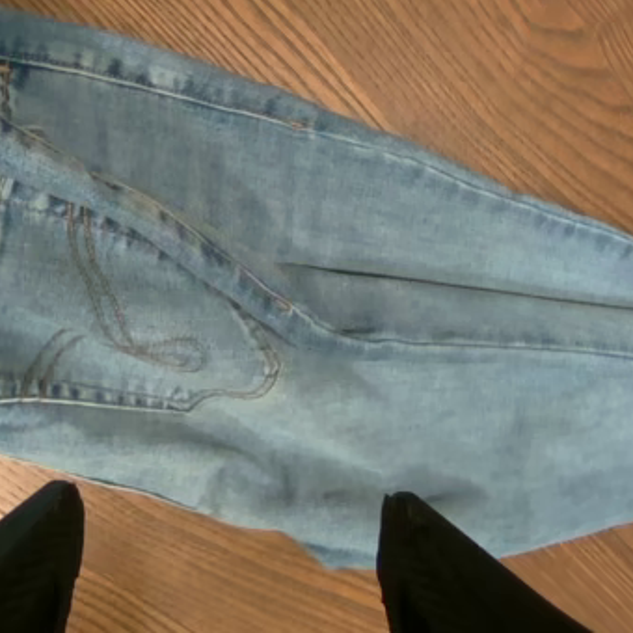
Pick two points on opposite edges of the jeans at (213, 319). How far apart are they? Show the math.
Physical size ≈ 21.4 cm
Opposite edges: (171, 502), (268, 89)
Size in pixels = √((268 − 171)² + (502 − 89)²) = 424 px
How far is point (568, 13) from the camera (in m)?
0.336
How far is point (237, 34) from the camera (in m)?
0.287
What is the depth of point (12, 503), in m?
0.299
